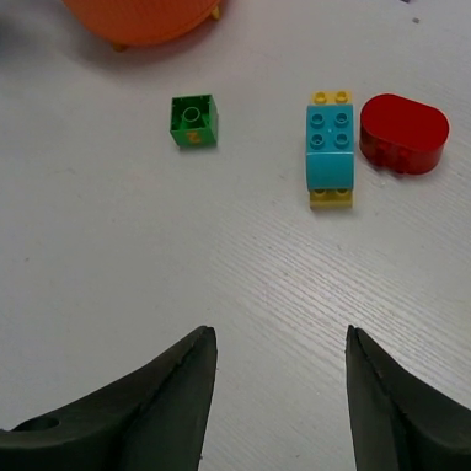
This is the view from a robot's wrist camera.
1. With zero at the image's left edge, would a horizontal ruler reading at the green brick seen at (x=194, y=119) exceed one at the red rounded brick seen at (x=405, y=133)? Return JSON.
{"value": "no"}
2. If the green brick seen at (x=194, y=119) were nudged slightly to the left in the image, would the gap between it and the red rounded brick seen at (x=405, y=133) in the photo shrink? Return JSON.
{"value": "no"}
